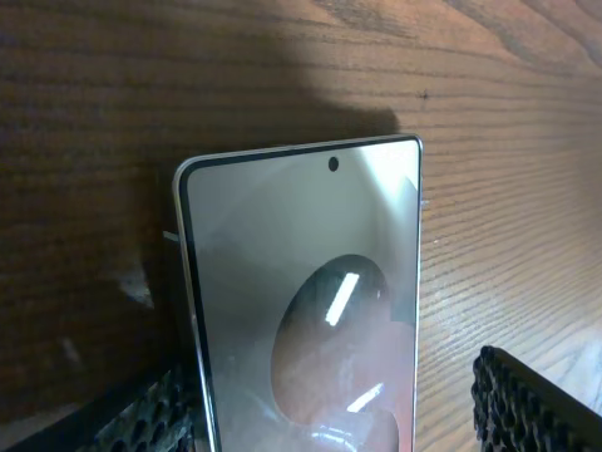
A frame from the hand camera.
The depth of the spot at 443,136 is 14.1 cm.
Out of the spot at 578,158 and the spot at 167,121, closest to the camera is the spot at 167,121.
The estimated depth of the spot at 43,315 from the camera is 8.1 cm.
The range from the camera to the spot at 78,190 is 8.1 cm.
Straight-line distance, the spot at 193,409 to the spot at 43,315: 3.6 cm.
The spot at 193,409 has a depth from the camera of 9.1 cm.
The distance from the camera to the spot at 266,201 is 8.5 cm.
